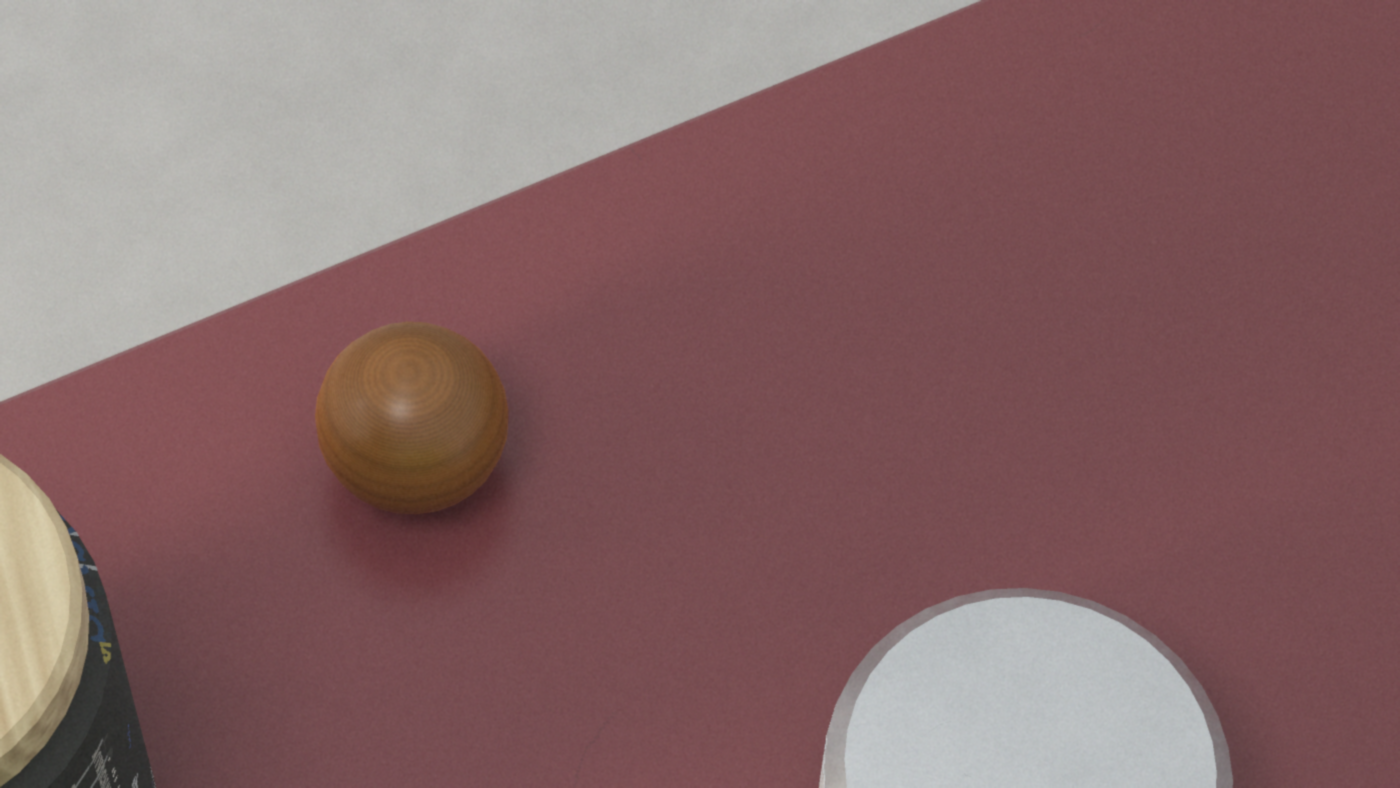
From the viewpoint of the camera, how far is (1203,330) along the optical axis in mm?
865

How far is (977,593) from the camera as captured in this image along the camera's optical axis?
0.797 m

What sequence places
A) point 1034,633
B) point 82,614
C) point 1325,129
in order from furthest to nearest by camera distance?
point 1325,129 > point 1034,633 > point 82,614

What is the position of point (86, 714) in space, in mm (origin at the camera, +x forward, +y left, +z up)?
(702, 115, -60)

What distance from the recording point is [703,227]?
875mm

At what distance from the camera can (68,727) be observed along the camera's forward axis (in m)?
0.699

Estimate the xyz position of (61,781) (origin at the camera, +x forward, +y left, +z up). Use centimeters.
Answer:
(70.0, 11.9, -7.2)

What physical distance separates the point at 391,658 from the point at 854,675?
0.346ft

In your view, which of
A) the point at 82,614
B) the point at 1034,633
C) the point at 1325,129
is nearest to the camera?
the point at 82,614

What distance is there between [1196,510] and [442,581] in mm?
170

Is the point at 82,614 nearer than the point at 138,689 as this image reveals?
Yes

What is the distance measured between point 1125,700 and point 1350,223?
0.513 ft

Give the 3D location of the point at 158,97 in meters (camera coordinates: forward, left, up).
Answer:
(1.719, 0.248, 0.136)

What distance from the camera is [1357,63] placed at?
902 millimetres

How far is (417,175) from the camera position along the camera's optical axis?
1.703 meters

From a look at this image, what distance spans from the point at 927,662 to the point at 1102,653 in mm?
37

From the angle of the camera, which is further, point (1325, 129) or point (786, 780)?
point (1325, 129)

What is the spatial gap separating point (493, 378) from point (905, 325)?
104 mm

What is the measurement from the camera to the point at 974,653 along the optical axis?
78.6cm

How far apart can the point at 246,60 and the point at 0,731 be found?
1075 millimetres

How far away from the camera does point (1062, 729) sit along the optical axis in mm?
779

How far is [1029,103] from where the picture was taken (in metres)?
0.893

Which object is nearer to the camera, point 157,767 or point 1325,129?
point 157,767
